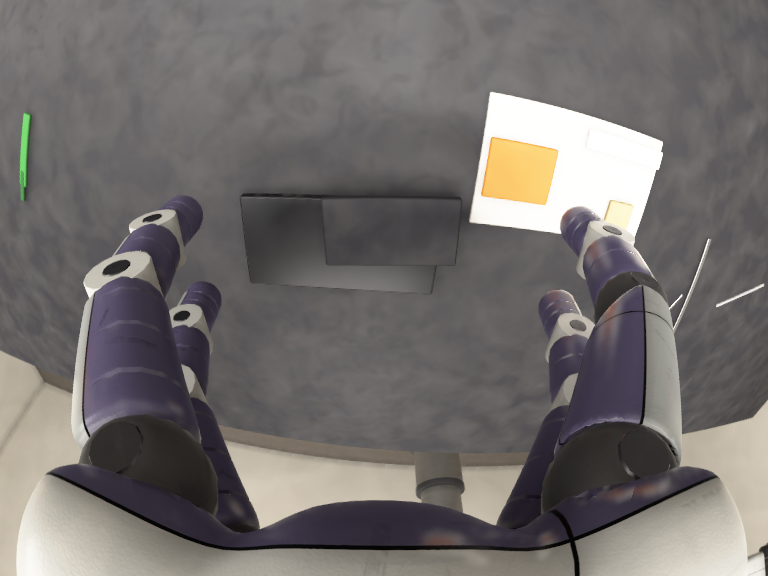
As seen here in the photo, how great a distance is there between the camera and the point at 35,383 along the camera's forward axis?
1.66 metres

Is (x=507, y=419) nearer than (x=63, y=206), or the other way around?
(x=63, y=206)

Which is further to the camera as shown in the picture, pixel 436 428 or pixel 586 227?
pixel 436 428

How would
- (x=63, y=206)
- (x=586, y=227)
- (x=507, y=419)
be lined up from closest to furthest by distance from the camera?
1. (x=586, y=227)
2. (x=63, y=206)
3. (x=507, y=419)

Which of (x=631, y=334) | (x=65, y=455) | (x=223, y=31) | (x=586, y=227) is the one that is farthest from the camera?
(x=65, y=455)

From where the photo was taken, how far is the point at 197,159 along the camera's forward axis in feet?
0.84

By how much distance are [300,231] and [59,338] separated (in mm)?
459

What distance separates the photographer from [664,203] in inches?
10.66

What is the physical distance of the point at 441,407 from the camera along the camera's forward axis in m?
0.42

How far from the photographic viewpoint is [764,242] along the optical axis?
284mm

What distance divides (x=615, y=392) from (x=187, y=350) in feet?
0.57

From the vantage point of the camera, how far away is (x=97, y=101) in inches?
8.53

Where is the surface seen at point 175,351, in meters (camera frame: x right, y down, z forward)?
(-0.058, 0.018, 0.085)

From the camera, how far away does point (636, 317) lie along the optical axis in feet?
0.27

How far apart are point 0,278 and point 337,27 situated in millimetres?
608

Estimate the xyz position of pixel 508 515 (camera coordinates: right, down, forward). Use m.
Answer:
(0.042, 0.077, 0.097)

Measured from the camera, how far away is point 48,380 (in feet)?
5.73

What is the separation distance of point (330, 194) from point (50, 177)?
12.83 inches

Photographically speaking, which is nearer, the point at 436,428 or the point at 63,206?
the point at 63,206

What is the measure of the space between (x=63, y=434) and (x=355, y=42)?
9.012 ft

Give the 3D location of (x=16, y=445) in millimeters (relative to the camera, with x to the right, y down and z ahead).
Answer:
(-2499, 1071, 1276)

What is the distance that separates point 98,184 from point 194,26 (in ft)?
0.60

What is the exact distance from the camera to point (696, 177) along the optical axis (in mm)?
252
